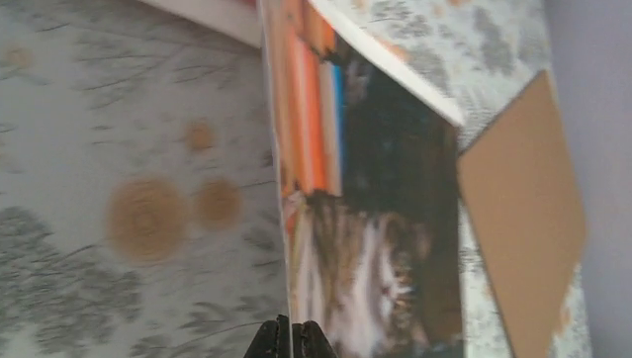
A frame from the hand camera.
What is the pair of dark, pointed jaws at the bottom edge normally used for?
Gripping and picking things up
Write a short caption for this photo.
A blurry close-up of a colourful picture panel and a plain brown board on a patterned surface.
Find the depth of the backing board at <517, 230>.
Around 55.6 cm.
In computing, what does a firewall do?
Filters network traffic to block unwanted connections
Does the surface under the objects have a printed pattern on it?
Yes, it does.
